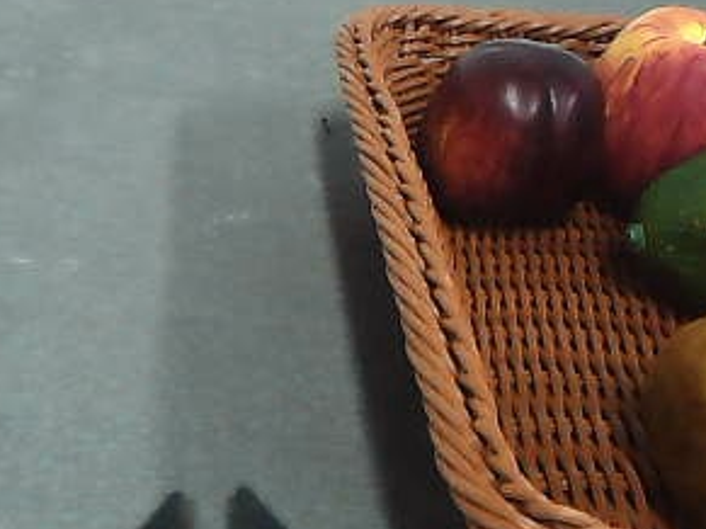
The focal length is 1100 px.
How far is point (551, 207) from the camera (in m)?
0.38
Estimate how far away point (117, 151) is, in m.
0.45
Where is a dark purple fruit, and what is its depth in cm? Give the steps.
Position in the image: (515, 117)
Edge pixels: (505, 221), (520, 40)
Apparent span = √((520 − 505)² + (221 − 40)²) = 182 px
Real span ≈ 6.3 cm
Distance from the camera = focal length × real span ÷ apparent span = 1100 × 6.3 ÷ 182 = 38.1 cm
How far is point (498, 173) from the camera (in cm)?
37.0
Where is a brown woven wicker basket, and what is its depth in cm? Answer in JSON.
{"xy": [537, 336], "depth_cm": 34.2}
